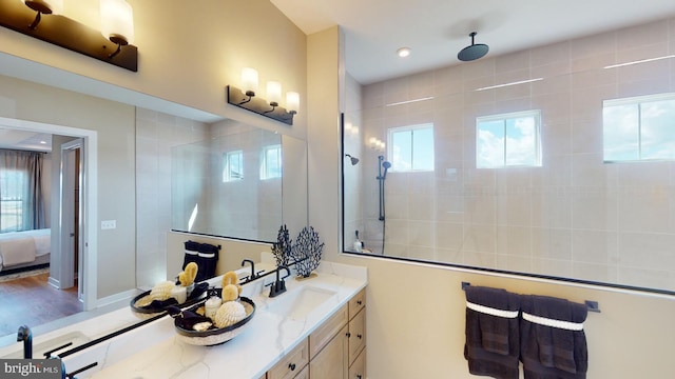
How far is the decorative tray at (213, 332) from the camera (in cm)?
105.2
